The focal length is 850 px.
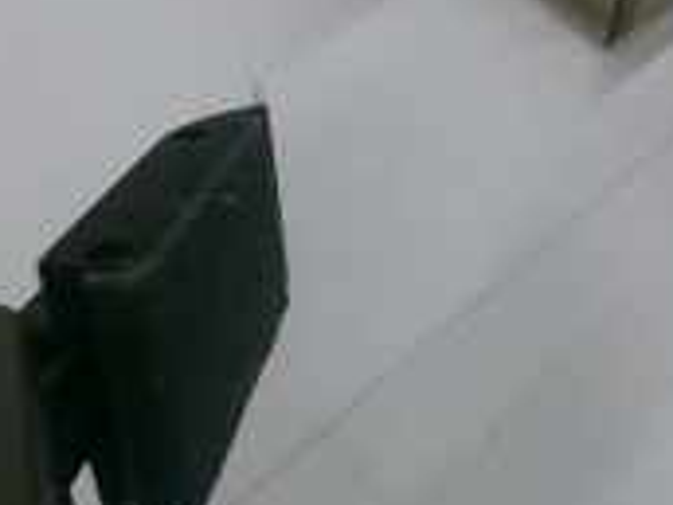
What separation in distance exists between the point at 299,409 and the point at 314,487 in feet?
0.05

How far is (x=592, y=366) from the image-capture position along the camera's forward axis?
16.8 cm

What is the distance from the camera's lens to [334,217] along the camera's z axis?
19.4 cm

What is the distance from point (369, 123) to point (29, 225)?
0.08 meters

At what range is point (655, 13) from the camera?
21.5cm

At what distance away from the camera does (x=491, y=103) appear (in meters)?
0.21

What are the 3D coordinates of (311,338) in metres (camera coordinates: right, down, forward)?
(-0.004, 0.018, 0.179)

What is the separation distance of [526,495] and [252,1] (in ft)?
0.48

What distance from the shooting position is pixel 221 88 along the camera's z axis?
0.714ft

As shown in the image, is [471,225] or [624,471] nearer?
[624,471]

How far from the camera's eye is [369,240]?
0.19 m

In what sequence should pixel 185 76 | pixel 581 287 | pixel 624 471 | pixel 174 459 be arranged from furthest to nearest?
pixel 185 76, pixel 581 287, pixel 624 471, pixel 174 459

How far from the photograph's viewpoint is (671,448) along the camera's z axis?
0.16 m

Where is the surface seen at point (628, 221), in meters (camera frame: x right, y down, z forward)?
(0.066, -0.007, 0.185)

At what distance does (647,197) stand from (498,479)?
0.07 meters

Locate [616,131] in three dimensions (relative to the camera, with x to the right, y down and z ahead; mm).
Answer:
(68, -30, 199)

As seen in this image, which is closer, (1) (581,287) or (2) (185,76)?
(1) (581,287)

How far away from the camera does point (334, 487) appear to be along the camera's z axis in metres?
0.16

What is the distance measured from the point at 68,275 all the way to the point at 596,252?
12.9 centimetres

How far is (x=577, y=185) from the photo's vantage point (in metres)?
0.19

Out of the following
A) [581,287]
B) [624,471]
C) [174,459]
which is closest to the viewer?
[174,459]
